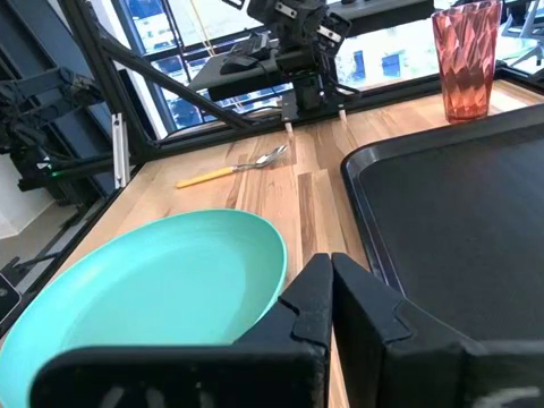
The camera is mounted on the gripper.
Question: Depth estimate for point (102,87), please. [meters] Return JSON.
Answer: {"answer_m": 0.708}

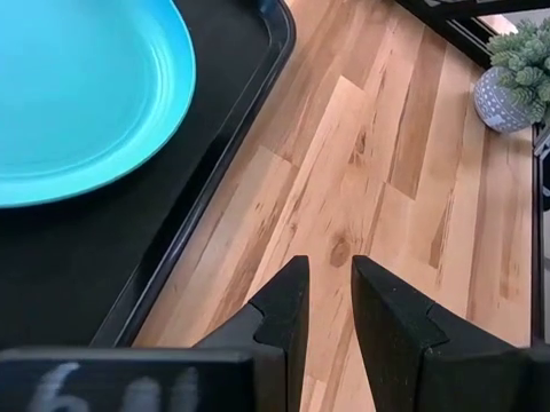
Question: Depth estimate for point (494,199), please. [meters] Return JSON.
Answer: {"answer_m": 0.456}

